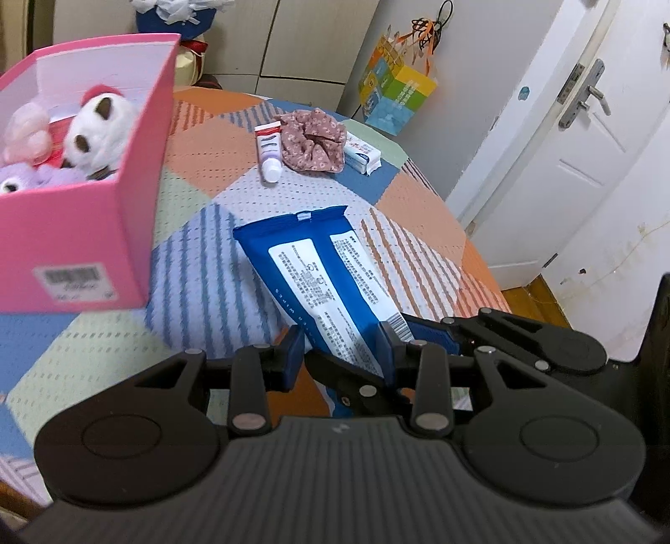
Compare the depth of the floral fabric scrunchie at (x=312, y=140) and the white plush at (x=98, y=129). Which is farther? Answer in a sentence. I think the floral fabric scrunchie.
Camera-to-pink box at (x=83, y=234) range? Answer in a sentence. It's about 111 millimeters away.
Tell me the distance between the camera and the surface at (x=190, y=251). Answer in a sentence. The surface at (x=190, y=251) sits about 224 millimeters away.
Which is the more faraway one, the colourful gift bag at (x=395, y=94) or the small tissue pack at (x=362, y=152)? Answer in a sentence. The colourful gift bag is the more distant one.
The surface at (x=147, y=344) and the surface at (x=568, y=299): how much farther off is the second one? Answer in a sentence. It's 1081 millimeters farther away.
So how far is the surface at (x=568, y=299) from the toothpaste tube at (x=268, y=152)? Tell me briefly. Close to 1584 millimeters.
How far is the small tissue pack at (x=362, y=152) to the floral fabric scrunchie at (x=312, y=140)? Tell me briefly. Estimated: 70 millimeters.
